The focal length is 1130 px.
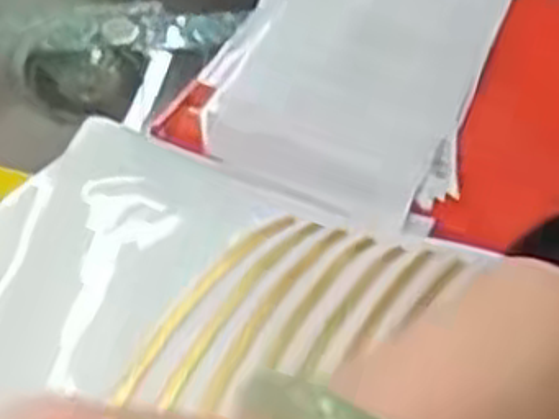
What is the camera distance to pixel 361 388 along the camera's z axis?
1.069 ft

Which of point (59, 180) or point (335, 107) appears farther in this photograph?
point (335, 107)

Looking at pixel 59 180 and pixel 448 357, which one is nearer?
pixel 448 357

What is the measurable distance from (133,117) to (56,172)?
187 millimetres

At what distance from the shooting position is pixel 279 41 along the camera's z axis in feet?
1.933

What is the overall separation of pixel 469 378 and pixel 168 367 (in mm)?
169

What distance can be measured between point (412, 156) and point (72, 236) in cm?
17.5

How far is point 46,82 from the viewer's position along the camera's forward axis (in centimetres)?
73.1

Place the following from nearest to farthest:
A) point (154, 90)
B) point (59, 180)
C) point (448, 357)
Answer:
point (448, 357), point (59, 180), point (154, 90)

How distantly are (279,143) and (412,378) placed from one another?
239 millimetres

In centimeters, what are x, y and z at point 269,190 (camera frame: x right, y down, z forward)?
(-0.5, -0.9, 52.8)

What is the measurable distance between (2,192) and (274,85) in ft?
0.493

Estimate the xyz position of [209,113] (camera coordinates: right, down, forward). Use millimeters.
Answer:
(-34, -47, 550)

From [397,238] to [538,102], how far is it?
12.3 cm

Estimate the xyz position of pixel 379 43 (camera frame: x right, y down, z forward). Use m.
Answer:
(0.053, -0.089, 0.607)

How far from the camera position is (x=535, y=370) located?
11.92 inches

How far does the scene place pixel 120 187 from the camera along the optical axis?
51.1cm

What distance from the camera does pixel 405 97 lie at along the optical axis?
0.584m

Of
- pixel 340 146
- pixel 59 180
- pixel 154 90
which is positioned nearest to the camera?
pixel 59 180

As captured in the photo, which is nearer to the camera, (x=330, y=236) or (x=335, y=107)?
(x=330, y=236)

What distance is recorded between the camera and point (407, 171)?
55.1 centimetres

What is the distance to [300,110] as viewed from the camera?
22.18 inches

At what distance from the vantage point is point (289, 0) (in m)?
0.606
